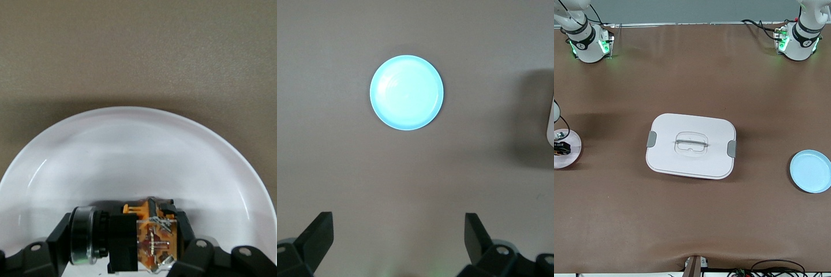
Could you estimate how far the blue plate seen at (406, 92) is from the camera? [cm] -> Relative to the camera, the blue plate seen at (406, 92) sits at a depth of 57.1 cm.
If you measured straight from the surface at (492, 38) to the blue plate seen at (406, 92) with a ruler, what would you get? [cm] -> Going straight from the surface at (492, 38) to the blue plate seen at (406, 92) covers 24.5 cm.
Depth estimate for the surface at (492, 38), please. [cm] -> Measured from the camera, the surface at (492, 38) is 54.5 cm away.
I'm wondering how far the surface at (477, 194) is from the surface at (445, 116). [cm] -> The actual distance between the surface at (445, 116) and the surface at (477, 194) is close to 23.4 cm.
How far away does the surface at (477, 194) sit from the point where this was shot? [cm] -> Judging by eye, the surface at (477, 194) is 62.3 cm from the camera.
